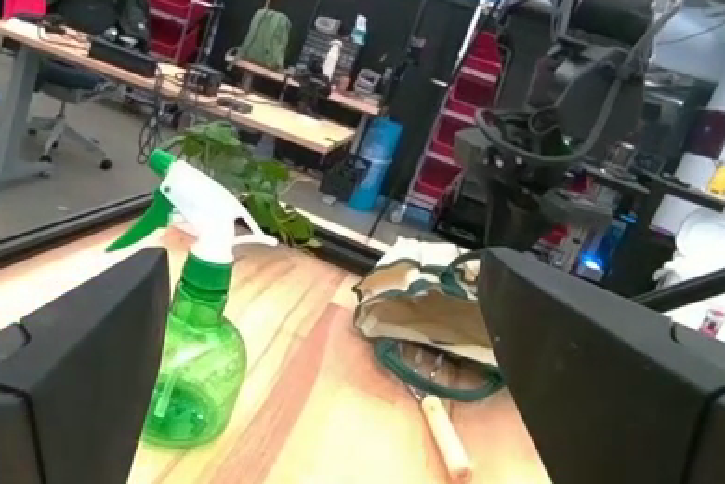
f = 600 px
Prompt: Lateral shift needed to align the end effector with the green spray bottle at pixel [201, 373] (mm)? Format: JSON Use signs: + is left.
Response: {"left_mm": 56}

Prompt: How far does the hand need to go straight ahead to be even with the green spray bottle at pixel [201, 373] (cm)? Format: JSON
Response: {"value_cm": 20.8}

